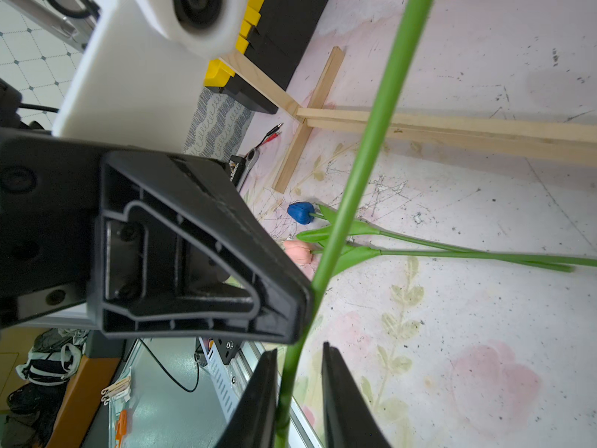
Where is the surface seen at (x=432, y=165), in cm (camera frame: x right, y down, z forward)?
(15.7, -6.4, 29.3)

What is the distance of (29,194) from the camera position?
0.235 feet

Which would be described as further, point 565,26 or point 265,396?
point 565,26

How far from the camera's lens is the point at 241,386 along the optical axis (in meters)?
0.407

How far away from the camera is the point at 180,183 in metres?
0.088

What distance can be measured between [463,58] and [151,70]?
35.6 centimetres

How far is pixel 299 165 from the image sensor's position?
1.555 ft

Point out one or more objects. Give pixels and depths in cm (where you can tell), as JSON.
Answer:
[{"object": "blue tulip", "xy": [301, 211], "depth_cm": 38.4}, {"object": "pink tulip", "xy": [297, 251]}]

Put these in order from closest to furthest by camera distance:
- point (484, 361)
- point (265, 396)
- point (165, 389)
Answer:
point (265, 396)
point (484, 361)
point (165, 389)

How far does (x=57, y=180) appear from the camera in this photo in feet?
0.249

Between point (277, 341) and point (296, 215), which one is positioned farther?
point (296, 215)

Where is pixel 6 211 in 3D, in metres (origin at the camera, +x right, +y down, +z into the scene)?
(-0.082, -0.003, 0.070)

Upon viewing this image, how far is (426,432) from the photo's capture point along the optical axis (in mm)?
231

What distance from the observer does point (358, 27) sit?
46.3cm

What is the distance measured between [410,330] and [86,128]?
0.294 meters

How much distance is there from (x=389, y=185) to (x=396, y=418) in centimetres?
23.9

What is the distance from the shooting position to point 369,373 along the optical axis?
0.917 ft

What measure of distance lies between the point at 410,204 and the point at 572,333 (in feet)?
0.538
